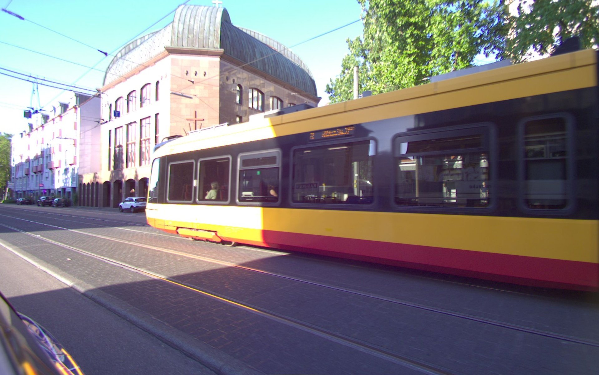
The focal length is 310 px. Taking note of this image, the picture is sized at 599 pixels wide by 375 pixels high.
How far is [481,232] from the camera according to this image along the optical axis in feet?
14.7

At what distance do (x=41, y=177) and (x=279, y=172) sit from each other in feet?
258

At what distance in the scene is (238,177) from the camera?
11597 mm

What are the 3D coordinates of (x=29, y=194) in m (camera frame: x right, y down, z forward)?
(-59.54, 1.84, 69.84)

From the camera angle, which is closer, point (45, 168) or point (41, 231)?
point (41, 231)

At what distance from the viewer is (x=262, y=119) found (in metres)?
7.48

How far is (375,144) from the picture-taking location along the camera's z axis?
6.41 metres

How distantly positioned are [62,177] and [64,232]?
54.4 meters

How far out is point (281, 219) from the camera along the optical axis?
690cm

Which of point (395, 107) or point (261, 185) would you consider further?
point (261, 185)

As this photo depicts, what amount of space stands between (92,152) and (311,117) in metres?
56.9

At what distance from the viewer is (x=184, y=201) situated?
9.46m

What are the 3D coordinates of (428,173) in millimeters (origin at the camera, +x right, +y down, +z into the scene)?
(2143, -205, 4994)

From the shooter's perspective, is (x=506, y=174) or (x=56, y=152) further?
(x=56, y=152)

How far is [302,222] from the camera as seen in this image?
652cm

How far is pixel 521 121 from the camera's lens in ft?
13.9

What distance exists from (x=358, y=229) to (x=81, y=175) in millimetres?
57512

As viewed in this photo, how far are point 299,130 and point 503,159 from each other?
14.1 ft

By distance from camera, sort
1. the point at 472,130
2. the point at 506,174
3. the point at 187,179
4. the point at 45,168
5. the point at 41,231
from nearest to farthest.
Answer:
the point at 472,130, the point at 506,174, the point at 187,179, the point at 41,231, the point at 45,168

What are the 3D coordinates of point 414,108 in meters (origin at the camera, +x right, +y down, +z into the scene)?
(2.00, -1.26, 5.21)

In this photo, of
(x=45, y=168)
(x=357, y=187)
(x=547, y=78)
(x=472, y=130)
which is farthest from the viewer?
(x=45, y=168)

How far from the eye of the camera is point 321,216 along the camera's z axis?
623cm

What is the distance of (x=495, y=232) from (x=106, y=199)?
161 ft
